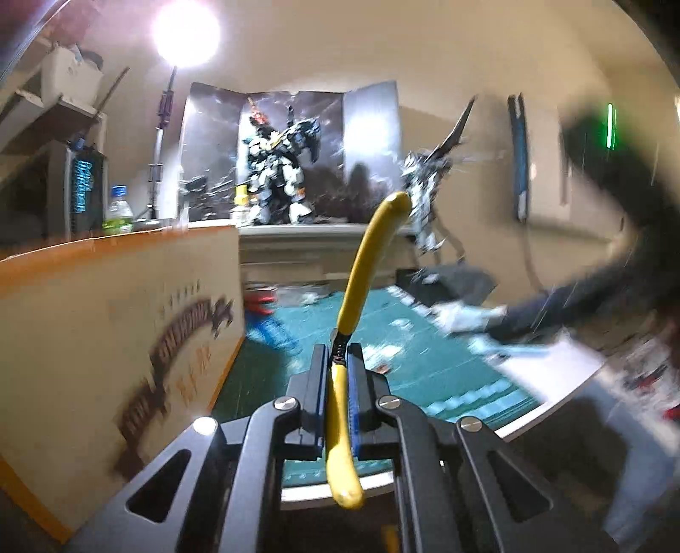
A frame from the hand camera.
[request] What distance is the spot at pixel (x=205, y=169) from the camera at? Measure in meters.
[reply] 0.512 meters.
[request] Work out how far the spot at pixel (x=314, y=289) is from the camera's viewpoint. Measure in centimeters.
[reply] 52.4 centimeters.
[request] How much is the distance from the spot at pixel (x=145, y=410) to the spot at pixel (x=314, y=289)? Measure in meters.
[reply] 0.434 meters.
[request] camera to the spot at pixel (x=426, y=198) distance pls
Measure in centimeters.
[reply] 47.9 centimeters.
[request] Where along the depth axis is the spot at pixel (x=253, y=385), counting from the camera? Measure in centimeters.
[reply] 23.7 centimeters.
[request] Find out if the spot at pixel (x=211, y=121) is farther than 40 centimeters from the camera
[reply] Yes.
